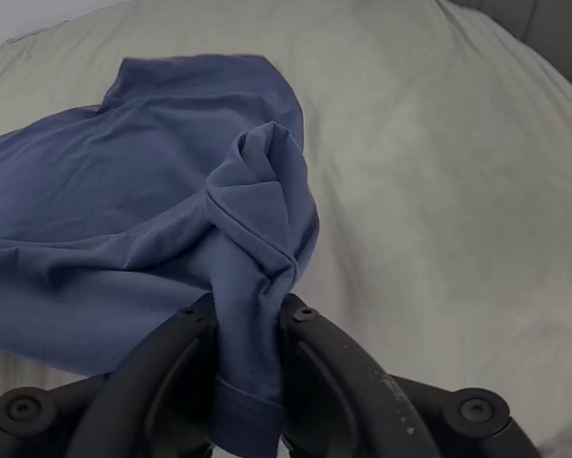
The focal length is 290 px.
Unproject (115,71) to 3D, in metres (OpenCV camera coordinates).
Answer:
(-0.272, -0.243, 0.347)

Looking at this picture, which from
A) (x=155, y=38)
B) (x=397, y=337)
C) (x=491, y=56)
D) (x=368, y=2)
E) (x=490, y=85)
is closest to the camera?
(x=397, y=337)

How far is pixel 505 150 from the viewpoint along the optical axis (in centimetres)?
26.7

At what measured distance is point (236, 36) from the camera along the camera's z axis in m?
0.384

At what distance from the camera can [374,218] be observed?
236 mm

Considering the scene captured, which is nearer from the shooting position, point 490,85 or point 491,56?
point 490,85

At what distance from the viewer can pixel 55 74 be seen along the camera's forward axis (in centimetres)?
36.1

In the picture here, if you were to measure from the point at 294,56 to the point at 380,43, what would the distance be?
0.484 ft

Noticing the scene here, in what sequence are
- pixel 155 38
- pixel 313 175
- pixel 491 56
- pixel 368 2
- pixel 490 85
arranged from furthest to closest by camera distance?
pixel 368 2 > pixel 155 38 > pixel 491 56 > pixel 490 85 > pixel 313 175

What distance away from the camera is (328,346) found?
0.080m

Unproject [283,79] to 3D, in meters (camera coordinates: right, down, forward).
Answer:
(0.000, -0.172, 0.299)

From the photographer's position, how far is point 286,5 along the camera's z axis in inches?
18.18

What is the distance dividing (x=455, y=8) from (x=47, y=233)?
80.8cm

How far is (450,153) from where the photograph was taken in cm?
26.6

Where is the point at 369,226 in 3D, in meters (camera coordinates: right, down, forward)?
(0.070, 0.000, 0.232)

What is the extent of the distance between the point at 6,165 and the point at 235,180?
12.34 inches

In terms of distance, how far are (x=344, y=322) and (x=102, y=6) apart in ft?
3.951

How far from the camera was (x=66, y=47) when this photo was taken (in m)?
0.430

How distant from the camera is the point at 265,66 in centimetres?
30.4

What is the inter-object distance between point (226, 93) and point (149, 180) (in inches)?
4.78

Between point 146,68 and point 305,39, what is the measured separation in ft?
0.801

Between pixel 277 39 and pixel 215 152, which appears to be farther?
pixel 277 39

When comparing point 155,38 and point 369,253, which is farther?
point 155,38
